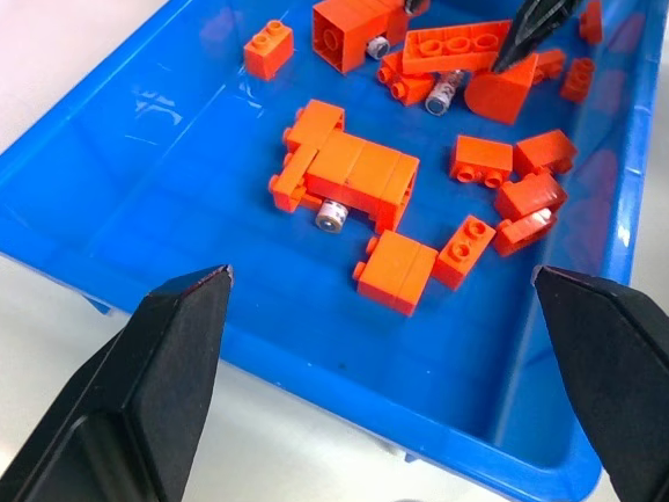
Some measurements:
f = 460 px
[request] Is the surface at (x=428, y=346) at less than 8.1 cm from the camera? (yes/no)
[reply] no
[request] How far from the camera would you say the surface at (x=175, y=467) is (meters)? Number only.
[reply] 0.071
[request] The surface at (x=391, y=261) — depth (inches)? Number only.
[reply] 7.8
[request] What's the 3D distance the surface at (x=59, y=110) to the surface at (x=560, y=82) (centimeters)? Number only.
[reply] 27.0
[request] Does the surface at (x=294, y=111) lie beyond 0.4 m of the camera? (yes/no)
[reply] no
